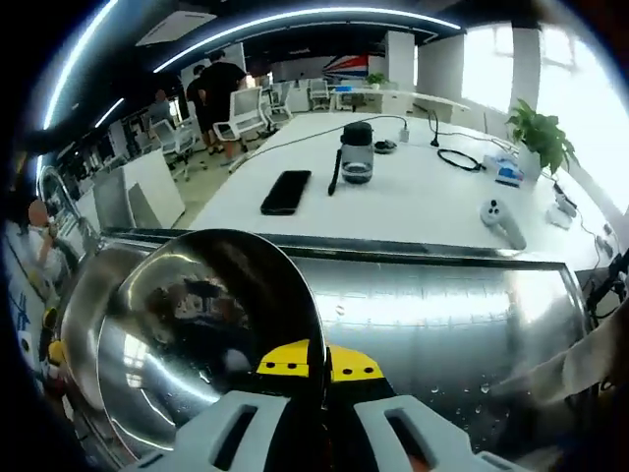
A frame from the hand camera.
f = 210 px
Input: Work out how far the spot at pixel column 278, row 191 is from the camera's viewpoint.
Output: The camera is 0.429m from the spot at pixel column 278, row 191.
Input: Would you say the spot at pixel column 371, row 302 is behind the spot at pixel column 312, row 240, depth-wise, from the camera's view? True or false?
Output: False.
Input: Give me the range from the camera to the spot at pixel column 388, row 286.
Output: About 0.210m from the camera.
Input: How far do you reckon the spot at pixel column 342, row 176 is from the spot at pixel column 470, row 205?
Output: They're about 0.299m apart.
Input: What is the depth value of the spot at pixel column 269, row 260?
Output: Estimated at 0.139m.
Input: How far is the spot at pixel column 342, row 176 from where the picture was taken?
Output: Estimated at 0.449m.
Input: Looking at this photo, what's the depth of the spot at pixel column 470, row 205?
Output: The camera is 0.375m from the spot at pixel column 470, row 205.
